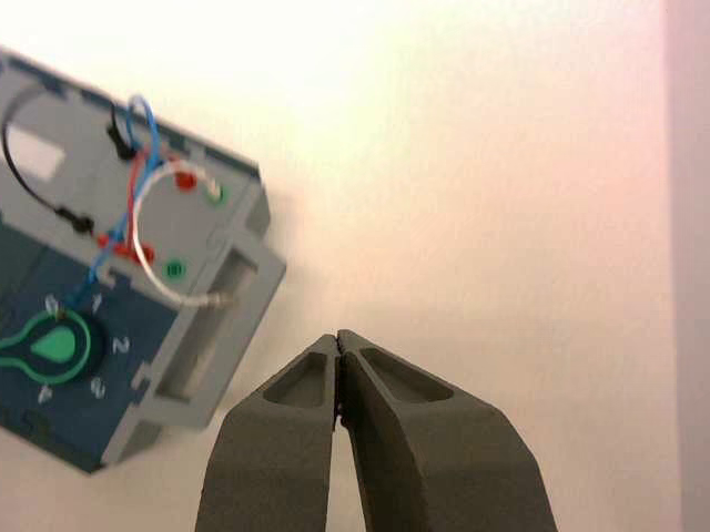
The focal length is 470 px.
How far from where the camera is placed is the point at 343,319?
1.236 feet

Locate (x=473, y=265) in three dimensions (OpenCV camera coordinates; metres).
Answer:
(0.095, -0.001, 0.396)

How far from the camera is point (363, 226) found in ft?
1.29

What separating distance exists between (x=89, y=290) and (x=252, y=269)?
0.10 meters

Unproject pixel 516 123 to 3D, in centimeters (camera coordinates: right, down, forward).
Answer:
(14.0, -12.5, 42.5)

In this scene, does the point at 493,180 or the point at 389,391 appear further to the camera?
the point at 493,180

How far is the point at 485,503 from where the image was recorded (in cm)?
7.2

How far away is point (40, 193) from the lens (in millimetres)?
291

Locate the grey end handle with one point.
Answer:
[213,321]

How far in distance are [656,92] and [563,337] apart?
241mm

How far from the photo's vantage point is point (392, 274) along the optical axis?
1.274 feet

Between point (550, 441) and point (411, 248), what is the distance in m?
0.18

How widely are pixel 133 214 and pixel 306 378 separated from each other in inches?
9.30

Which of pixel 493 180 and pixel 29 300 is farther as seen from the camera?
pixel 493 180

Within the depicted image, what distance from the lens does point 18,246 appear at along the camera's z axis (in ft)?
0.93

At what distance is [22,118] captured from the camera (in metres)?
0.30

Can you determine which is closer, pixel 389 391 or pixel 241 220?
pixel 389 391

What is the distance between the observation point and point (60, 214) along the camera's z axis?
0.927 feet
